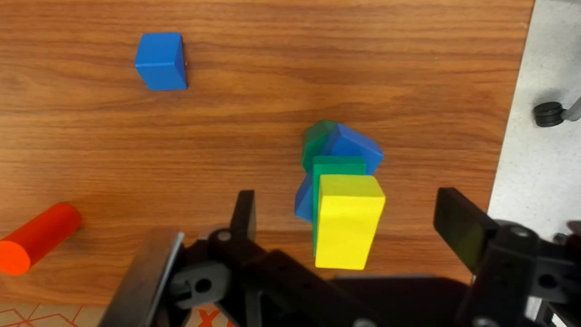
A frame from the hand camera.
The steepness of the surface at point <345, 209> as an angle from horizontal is 14 deg.
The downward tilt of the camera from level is 69 deg.
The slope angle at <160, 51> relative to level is 45 deg.
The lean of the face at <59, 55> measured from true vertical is 90 deg.
